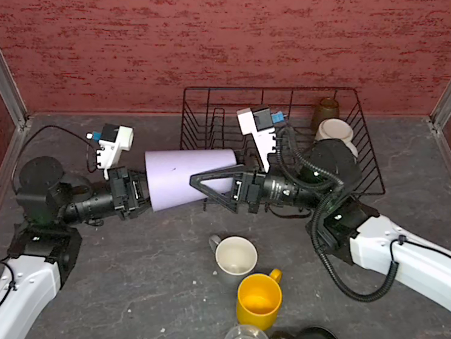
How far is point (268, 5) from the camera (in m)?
1.002
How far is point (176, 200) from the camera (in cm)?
62.3
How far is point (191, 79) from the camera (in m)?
1.172
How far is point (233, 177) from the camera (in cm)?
60.8
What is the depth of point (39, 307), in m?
0.545
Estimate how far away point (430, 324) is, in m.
0.881
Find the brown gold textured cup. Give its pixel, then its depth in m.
(328, 107), 1.133 m
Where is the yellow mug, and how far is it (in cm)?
(259, 294), 88.1 cm
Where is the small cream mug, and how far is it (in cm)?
(234, 254), 90.4 cm
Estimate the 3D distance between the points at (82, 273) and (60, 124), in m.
0.452
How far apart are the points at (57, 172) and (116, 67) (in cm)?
61.5
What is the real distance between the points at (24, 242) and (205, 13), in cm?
65.5
